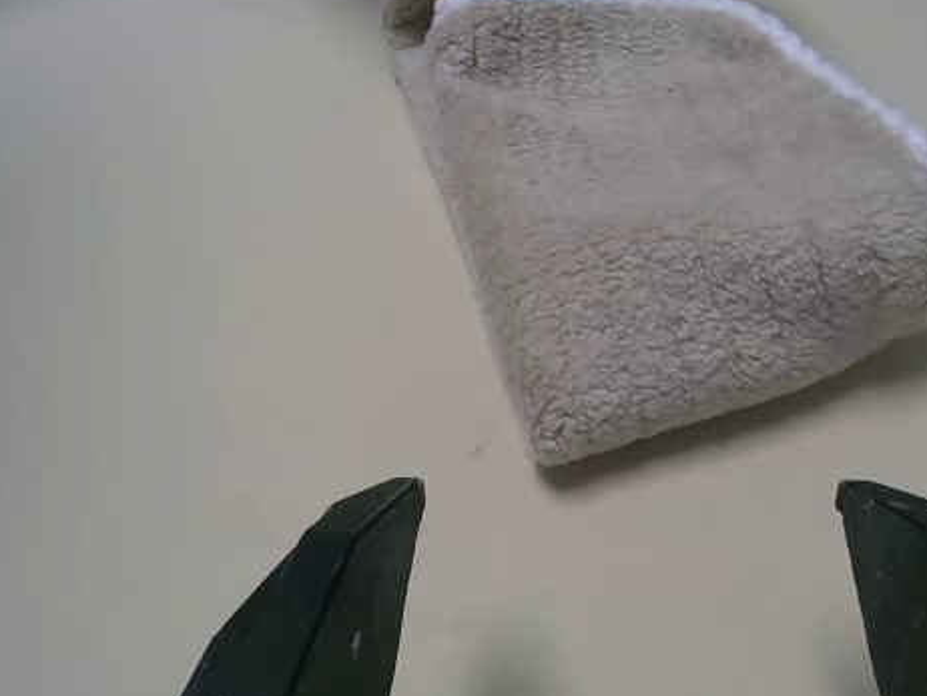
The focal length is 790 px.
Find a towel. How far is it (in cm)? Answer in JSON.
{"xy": [701, 223], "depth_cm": 19.6}
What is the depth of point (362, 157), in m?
0.247
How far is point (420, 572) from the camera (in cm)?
17.1
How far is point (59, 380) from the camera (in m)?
0.193
